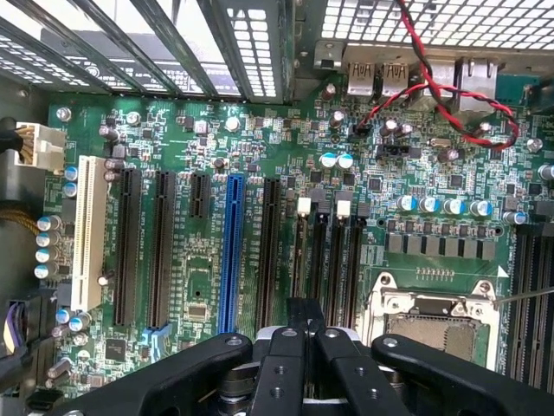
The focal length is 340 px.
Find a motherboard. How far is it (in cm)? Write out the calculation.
Pixel: (204, 212)
Endpoints: (56, 245), (537, 217)
Span in pixels = sqrt((537 - 56)^2 + (245 - 217)^2) = 482 px
True span: about 27.9 cm
Depth = focal length * true span / span in pixels = 340 * 27.9 / 482 = 19.7 cm
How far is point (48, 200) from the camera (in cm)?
20.1
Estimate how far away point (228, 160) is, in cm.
19.7
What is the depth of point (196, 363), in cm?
9.2
